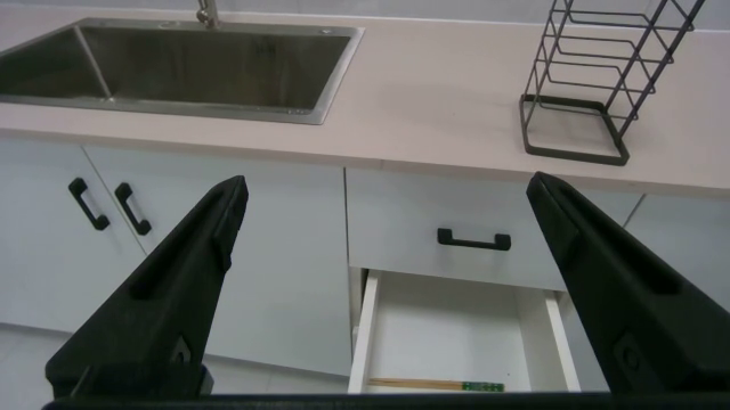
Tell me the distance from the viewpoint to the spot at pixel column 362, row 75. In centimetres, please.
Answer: 65.9 cm.
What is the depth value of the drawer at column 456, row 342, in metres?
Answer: 0.727 m.
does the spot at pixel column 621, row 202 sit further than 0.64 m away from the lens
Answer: No.
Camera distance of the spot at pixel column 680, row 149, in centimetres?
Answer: 48.6 cm.
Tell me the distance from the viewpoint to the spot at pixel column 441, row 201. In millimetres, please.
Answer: 515 mm.
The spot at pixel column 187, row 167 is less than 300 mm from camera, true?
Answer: No.
